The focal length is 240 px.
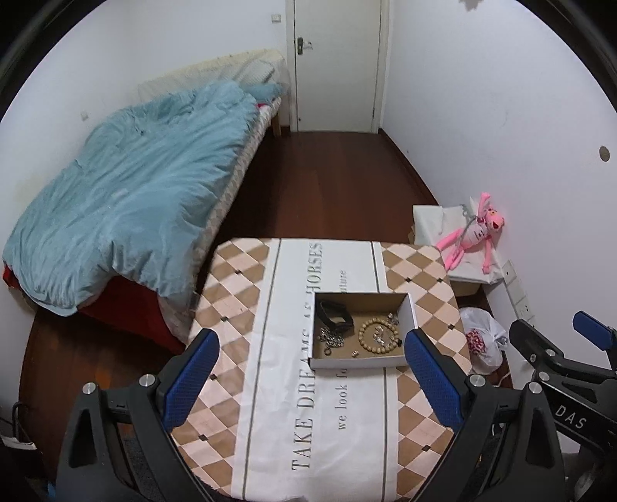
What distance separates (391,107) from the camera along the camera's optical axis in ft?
5.826

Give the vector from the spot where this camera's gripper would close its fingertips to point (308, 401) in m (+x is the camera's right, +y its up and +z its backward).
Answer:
(-0.003, -0.199, -0.218)

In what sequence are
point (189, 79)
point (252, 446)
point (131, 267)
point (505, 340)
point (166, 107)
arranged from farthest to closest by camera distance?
point (189, 79) > point (166, 107) > point (505, 340) > point (131, 267) > point (252, 446)

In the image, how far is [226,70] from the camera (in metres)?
1.518

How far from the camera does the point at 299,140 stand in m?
2.047

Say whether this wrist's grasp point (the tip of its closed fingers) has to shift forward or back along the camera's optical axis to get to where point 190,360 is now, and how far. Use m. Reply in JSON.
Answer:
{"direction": "back", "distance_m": 0.048}

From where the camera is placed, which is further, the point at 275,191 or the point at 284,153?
the point at 284,153

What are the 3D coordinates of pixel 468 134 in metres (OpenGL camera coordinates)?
(0.784, 0.633, -0.848)

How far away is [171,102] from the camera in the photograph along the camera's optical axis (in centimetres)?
126.9

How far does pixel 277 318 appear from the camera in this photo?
449 mm

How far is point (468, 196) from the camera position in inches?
37.84

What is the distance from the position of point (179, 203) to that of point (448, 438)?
0.749 m

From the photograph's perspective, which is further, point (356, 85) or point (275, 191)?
point (356, 85)

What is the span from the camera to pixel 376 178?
5.255ft

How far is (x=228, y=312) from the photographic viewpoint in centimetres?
45.6

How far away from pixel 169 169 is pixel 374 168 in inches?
59.63

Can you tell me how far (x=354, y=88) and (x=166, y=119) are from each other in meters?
1.715

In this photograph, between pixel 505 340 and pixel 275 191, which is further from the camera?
pixel 275 191

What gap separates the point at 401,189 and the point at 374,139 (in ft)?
3.088

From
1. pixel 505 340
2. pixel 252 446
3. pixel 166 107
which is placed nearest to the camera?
pixel 252 446

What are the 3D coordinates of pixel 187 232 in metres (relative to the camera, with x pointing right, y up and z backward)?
(-0.288, 0.070, -0.499)

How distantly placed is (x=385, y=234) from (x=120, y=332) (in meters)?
1.470

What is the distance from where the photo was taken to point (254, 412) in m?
0.333

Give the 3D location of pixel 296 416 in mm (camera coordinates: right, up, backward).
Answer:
(-22, -254, -331)

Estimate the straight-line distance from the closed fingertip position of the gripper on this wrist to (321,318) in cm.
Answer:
28.8

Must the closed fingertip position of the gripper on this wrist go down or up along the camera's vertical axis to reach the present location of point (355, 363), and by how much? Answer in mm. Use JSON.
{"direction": "down", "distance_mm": 127}

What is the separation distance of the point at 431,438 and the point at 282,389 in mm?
284
